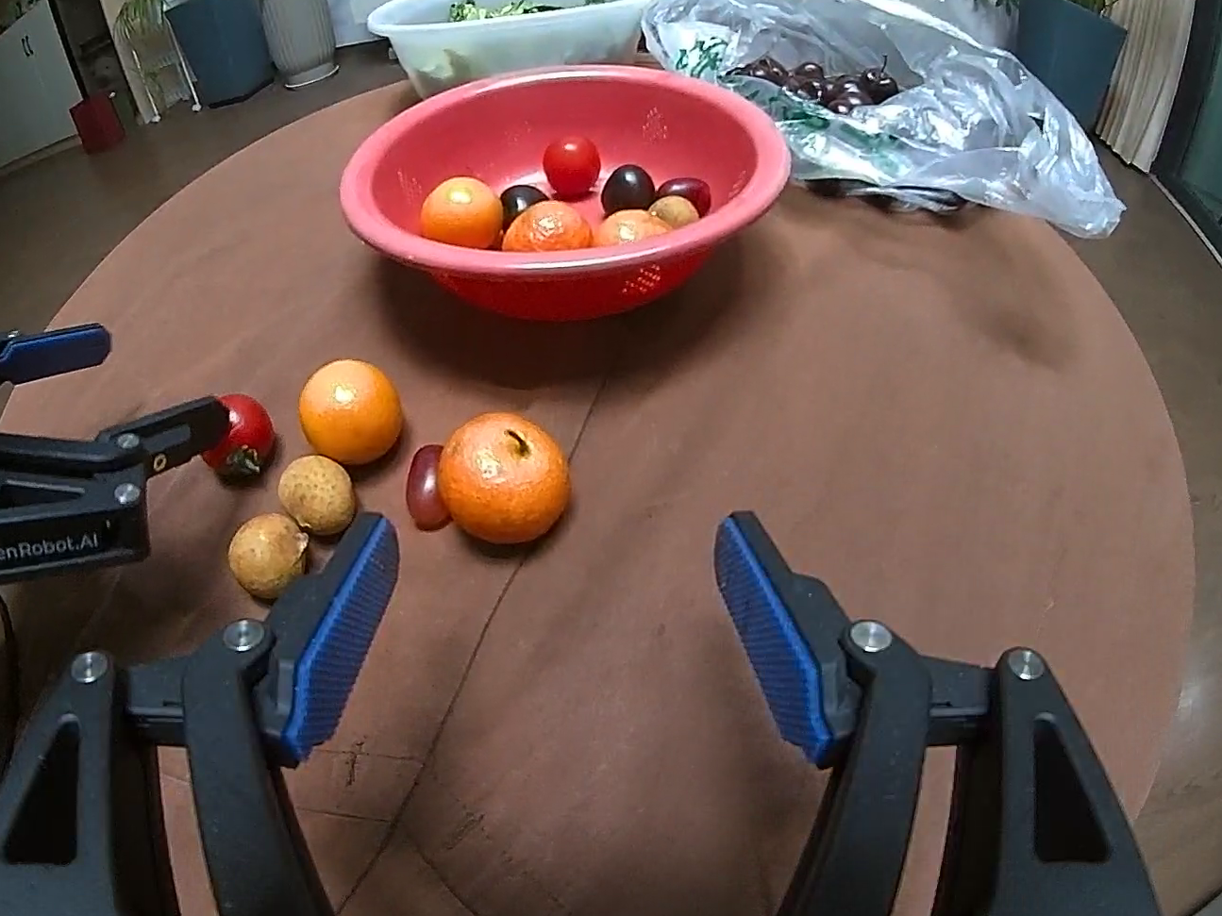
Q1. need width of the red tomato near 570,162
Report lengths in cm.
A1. 3.1 cm.

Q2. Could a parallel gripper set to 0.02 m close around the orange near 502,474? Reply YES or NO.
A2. NO.

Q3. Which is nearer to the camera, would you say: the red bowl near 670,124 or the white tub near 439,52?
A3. The red bowl.

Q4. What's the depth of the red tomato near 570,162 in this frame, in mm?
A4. 290 mm.

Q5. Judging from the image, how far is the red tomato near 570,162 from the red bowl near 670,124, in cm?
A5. 5.9 cm.

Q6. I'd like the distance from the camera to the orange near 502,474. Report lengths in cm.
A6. 15.7 cm.

